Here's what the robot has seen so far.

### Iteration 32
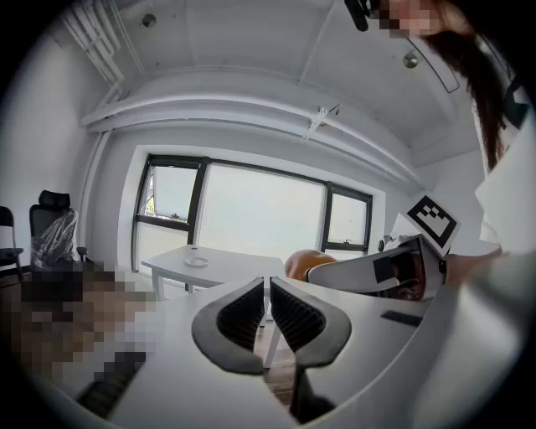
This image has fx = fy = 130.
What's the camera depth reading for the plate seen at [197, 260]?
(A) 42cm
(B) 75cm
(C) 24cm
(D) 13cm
(B) 75cm

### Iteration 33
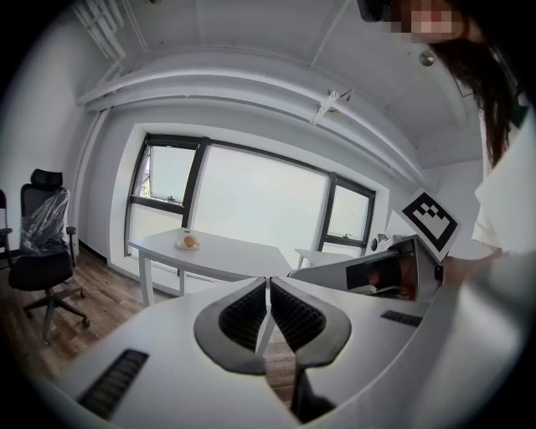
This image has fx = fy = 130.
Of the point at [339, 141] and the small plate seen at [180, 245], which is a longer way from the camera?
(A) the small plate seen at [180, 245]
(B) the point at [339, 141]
(B) the point at [339, 141]
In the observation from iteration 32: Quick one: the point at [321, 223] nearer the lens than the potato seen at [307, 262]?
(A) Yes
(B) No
(B) No
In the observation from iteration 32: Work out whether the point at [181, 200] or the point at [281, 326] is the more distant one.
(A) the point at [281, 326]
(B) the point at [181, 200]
(B) the point at [181, 200]
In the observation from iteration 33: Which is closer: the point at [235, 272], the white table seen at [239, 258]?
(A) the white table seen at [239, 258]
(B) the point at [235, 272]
(B) the point at [235, 272]
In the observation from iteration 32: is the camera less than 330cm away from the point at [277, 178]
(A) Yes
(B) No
(A) Yes
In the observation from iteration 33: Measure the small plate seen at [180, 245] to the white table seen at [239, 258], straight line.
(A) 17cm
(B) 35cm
(B) 35cm
